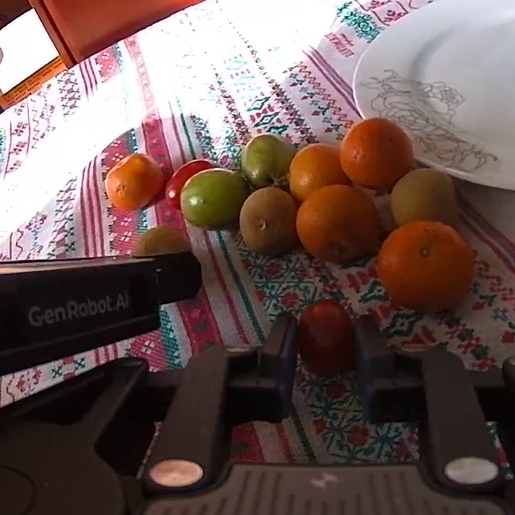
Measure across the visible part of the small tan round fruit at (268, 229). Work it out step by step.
Physical size ≈ 2.8 cm
Endpoints: (267, 187), (269, 255)
Size in the image = √((269 − 267)² + (255 − 187)²) = 68 px
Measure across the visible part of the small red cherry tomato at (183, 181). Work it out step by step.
Physical size ≈ 2.8 cm
Endpoints: (167, 201), (204, 159)
Size in the image = √((204 − 167)² + (201 − 159)²) = 56 px
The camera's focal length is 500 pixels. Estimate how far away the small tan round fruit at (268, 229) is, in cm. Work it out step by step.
Distance from the camera = focal length × physical size / size in the image = 500 × 2.8 / 68 = 20.6 cm
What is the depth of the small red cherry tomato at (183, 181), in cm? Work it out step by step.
Distance from the camera = focal length × physical size / size in the image = 500 × 2.8 / 56 = 25.0 cm
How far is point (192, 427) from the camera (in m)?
0.07
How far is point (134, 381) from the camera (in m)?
0.08
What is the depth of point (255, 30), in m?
0.37
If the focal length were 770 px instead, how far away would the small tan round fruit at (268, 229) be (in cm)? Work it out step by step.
Distance from the camera = focal length × physical size / size in the image = 770 × 2.8 / 68 = 31.7 cm
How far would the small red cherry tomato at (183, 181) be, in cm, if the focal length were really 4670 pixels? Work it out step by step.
Distance from the camera = focal length × physical size / size in the image = 4670 × 2.8 / 56 = 233.5 cm
